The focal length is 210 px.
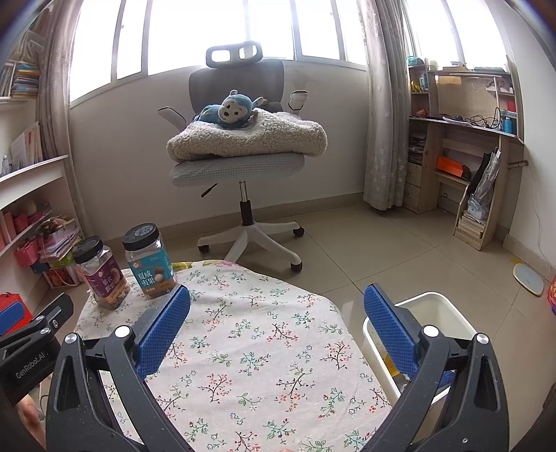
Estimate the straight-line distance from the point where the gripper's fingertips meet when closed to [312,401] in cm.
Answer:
23.8

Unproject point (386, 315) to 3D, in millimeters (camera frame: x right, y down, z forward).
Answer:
(49, 40, 83)

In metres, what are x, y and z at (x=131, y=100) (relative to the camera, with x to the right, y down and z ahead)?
(-0.867, -0.750, 0.876)

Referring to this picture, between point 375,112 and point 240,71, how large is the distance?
2.824 feet

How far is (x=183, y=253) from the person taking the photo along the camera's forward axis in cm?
112.3

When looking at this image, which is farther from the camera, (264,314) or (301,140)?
(301,140)

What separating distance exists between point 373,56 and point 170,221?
171.2 cm

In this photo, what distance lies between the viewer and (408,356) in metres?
0.060

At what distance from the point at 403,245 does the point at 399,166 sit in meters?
0.588

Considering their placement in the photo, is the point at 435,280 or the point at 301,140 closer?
the point at 301,140

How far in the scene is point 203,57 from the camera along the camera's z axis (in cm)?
93.2

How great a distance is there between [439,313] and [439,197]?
153.4cm

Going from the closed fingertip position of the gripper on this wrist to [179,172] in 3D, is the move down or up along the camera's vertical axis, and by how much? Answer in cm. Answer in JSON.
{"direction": "up", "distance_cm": 21.7}

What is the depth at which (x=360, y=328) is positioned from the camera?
0.620 metres

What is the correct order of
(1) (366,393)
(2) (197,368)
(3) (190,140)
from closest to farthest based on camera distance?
(1) (366,393), (2) (197,368), (3) (190,140)

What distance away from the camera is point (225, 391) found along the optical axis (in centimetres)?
24.9

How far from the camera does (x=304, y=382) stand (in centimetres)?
25.9

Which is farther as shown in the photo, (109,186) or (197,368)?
(109,186)

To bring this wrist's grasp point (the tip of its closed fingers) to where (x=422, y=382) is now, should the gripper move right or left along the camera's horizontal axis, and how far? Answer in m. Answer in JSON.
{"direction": "right", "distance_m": 0.042}

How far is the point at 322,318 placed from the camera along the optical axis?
374 mm

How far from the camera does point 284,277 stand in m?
0.896

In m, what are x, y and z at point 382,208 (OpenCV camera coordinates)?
(0.712, -0.132, 1.350)

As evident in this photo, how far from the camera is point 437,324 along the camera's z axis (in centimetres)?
35.7

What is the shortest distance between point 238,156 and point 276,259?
0.536m

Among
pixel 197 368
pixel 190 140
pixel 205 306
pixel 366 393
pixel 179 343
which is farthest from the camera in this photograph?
pixel 190 140

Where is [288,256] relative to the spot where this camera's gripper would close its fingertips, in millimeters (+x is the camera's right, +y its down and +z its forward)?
(41, 86, 771)

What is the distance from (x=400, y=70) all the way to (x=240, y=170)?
1.322 m
